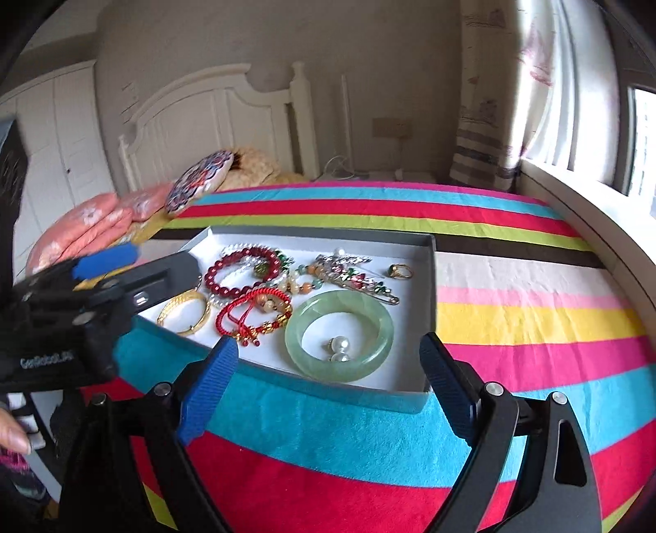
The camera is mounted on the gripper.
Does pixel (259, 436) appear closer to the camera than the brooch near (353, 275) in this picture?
Yep
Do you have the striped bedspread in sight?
Yep
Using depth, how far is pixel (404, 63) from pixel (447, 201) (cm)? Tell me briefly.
They're about 83.6 cm apart.
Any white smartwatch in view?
Nope
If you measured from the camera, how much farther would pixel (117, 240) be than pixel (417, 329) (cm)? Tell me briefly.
About 74.9 cm further away.
